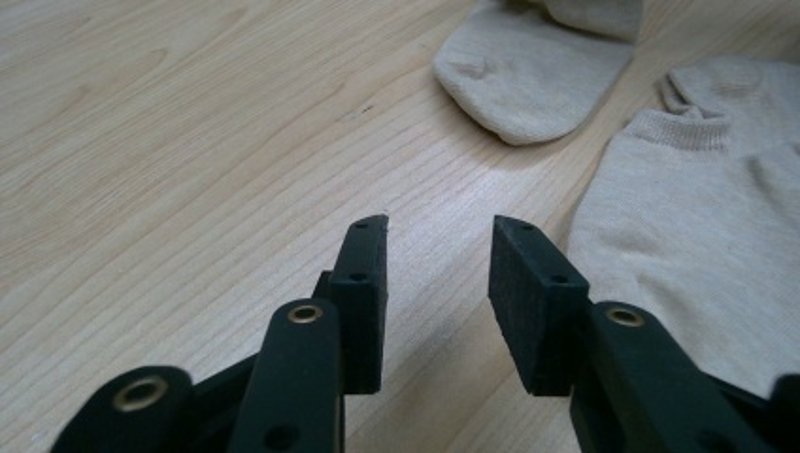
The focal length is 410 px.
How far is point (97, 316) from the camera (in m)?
0.141
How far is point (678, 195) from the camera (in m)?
0.150
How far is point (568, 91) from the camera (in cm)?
18.7
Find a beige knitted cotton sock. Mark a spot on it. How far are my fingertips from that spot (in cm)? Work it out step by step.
Where the fingertips would meet: at (435, 253), depth ≈ 11.4 cm
Beige knitted cotton sock: at (525, 68), depth ≈ 19.6 cm
Forward = object depth − fingertip depth = 19.6 − 11.4 = 8.2 cm
Right of the fingertips ≈ 5.1 cm
Down from the fingertips ≈ -8.3 cm
Distance = √(forward² + right² + down²) = √(8.2² + 5.1² + (-8.3)²) = 12.7 cm
